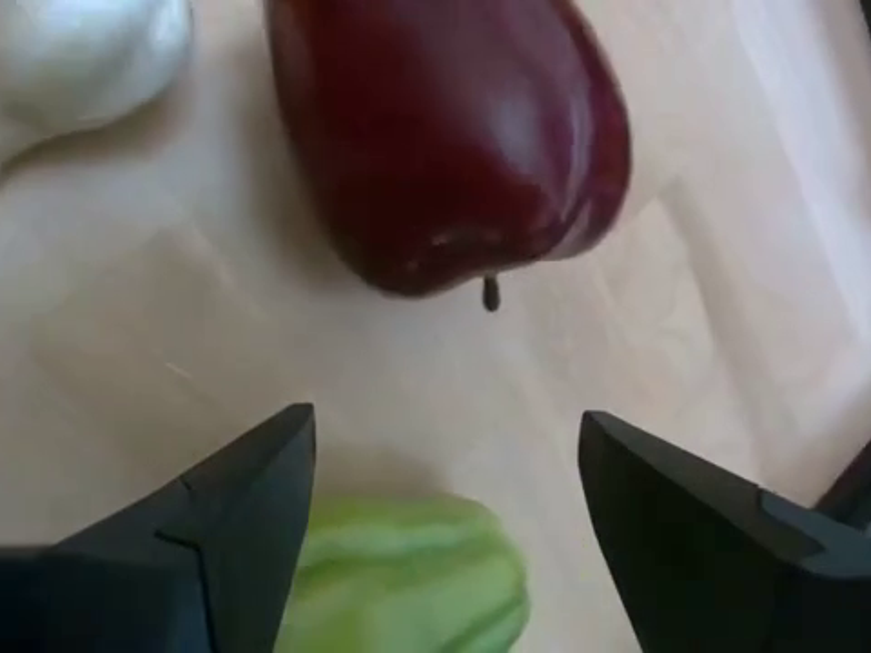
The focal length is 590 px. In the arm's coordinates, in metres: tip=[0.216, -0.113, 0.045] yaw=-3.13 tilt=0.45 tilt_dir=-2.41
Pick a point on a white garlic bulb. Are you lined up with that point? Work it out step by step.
White garlic bulb: at (44, 66)
Where the gripper would land: (363, 381)
Error right in the picture ≈ -0.068 m
Error up in the picture ≈ 0.063 m
Picture right, in the arm's axes = (cos(yaw), sin(yaw)) = (cos(-3.13), sin(-3.13)) = (-1.000, -0.012)
Picture up, in the arm's axes = (-sin(yaw), cos(yaw)) = (0.012, -1.000)
Move = error right × picture right + error up × picture up = -0.068 × (-1.000, -0.012) + 0.063 × (0.012, -1.000) = (0.069, -0.062) m
Target = tip + move = (0.216, -0.113) + (0.069, -0.062) = (0.285, -0.175) m
Length of the move = √(0.069² + (-0.062)²) = 0.093 m
Lined up (within 0.02 m)? 0.093 ≥ 0.02, so no
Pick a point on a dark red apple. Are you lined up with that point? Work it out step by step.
Dark red apple: at (449, 135)
Where the gripper would land: (363, 381)
Error right in the picture ≈ -0.005 m, ignoring height (the point only appears right of the landing spot because of the viewpoint)
Error up in the picture ≈ 0.052 m
Picture right, in the arm's axes = (cos(yaw), sin(yaw)) = (cos(-3.13), sin(-3.13)) = (-1.000, -0.012)
Picture up, in the arm's axes = (-sin(yaw), cos(yaw)) = (0.012, -1.000)
Move = error right × picture right + error up × picture up = -0.005 × (-1.000, -0.012) + 0.052 × (0.012, -1.000) = (0.006, -0.052) m
Target = tip + move = (0.216, -0.113) + (0.006, -0.052) = (0.222, -0.165) m
Length of the move = √(0.006² + (-0.052)²) = 0.052 m
Lined up (within 0.02 m)? 0.052 ≥ 0.02, so no
